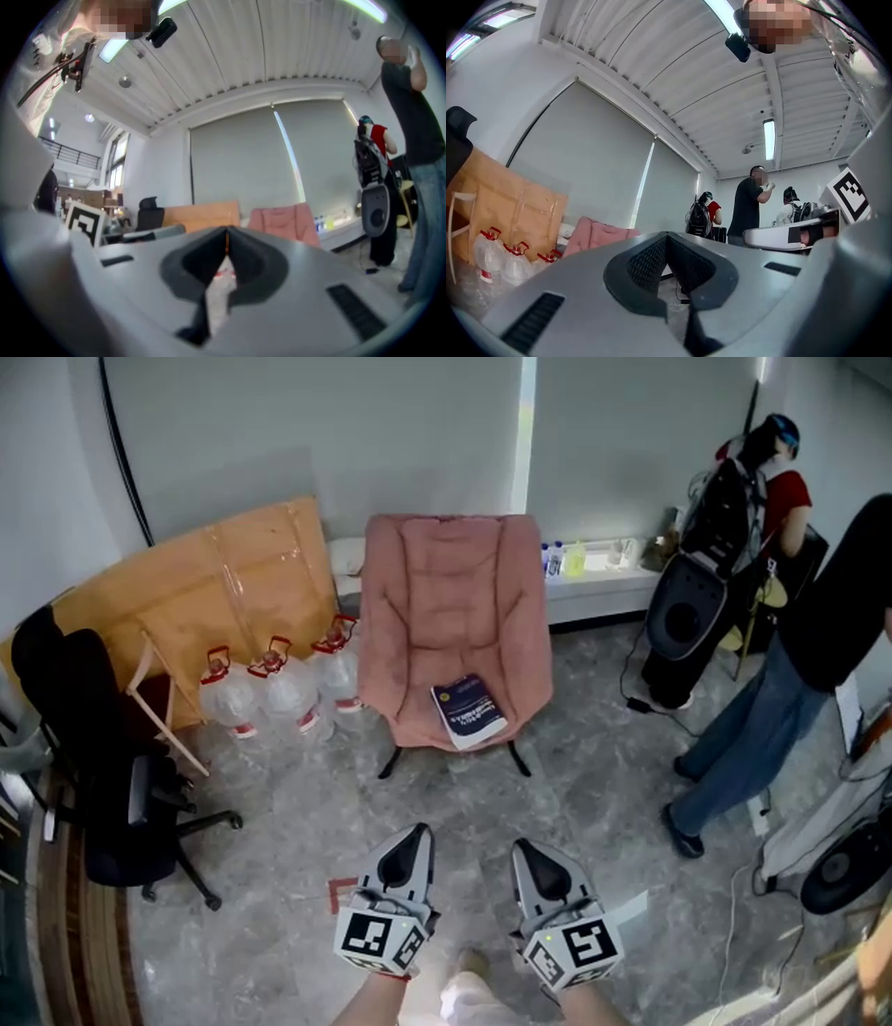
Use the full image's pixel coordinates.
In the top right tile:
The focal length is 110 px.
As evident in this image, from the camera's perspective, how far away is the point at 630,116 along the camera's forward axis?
170.2cm

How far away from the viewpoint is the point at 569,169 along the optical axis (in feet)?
3.241

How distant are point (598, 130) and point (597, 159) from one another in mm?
425

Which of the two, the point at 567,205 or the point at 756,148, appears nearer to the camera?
the point at 567,205

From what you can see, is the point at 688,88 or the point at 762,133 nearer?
the point at 688,88

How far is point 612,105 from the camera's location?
4.801 feet

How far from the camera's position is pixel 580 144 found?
110.2 cm

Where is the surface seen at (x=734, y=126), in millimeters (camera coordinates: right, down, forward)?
(1332, -1056, 1909)

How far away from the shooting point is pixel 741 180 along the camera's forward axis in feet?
10.613

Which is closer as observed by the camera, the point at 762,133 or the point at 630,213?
the point at 630,213

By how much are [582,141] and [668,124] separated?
1.482 meters

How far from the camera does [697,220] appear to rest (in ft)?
4.369

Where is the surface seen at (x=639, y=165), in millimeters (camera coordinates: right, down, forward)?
(-476, -199, 1712)

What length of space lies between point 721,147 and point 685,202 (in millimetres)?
1640

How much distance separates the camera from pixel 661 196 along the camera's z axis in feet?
6.475

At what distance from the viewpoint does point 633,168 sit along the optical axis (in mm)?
1622

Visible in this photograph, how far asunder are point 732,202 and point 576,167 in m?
3.791
